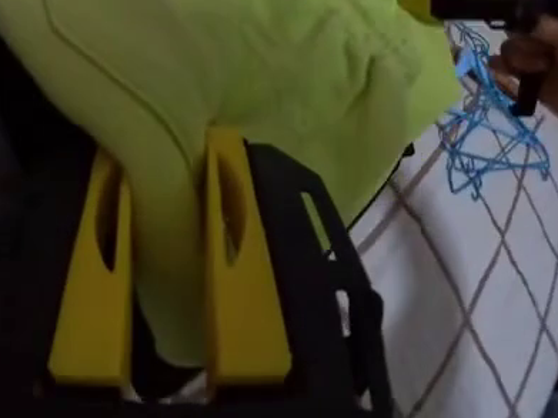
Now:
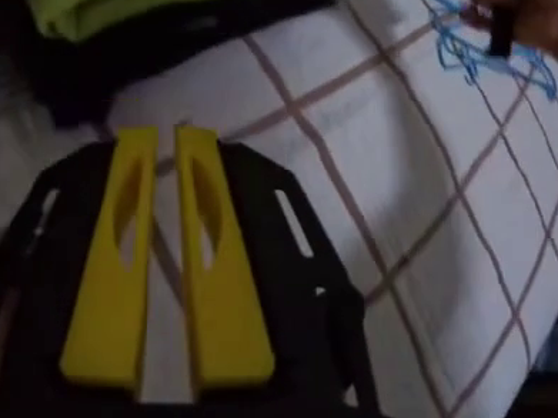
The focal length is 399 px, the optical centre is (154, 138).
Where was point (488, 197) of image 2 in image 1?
[490, 312]
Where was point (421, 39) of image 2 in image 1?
[433, 167]
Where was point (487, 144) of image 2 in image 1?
[491, 260]
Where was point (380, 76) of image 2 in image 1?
[397, 226]
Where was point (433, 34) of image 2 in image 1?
[443, 158]
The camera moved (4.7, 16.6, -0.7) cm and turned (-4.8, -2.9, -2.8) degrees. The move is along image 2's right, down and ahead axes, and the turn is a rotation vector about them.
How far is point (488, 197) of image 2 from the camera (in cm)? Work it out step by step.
Same point in image 1: (490, 312)
Lens distortion: too large to triangulate
Depth by eye ≈ 43.3 cm
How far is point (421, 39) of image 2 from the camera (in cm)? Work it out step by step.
Same point in image 1: (433, 167)
Lens distortion: too large to triangulate
Depth by eye ≈ 49.8 cm
